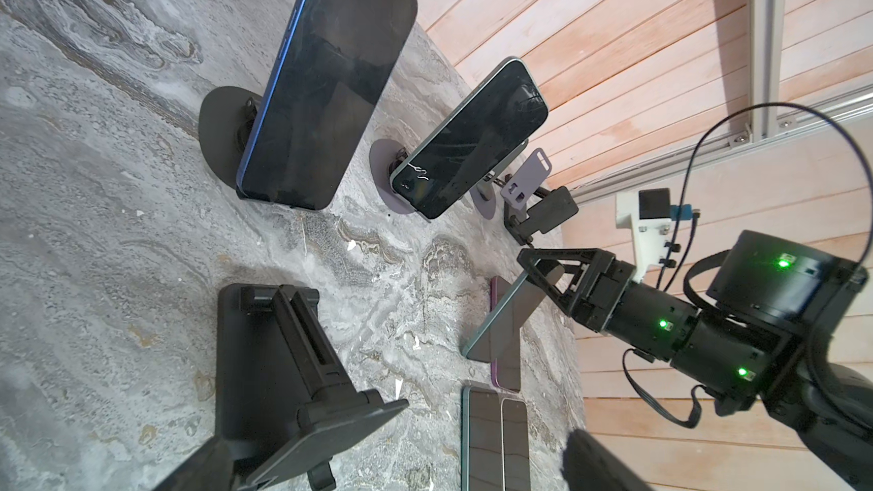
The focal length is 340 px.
Q: Is the TCP nearer the black folding stand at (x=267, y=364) or the blue-cased phone?
A: The black folding stand
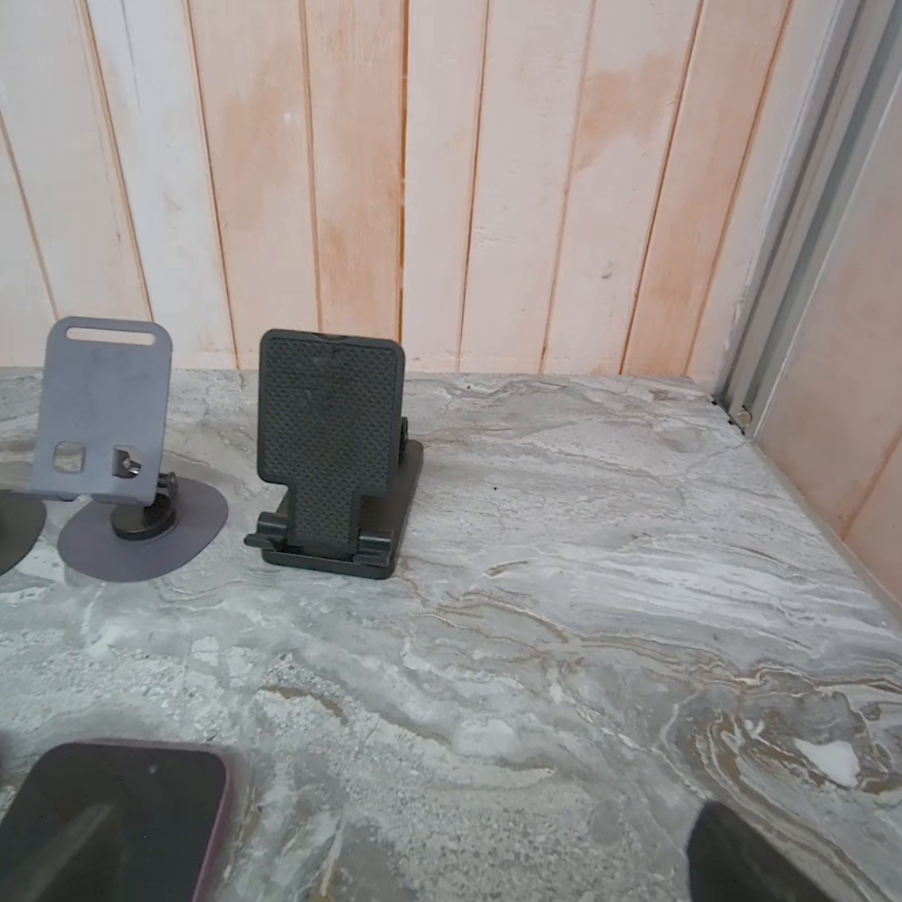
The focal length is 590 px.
Q: Is the TCP nearer the purple-rimmed phone or the textured black stand at (x=333, y=423)?
A: The purple-rimmed phone
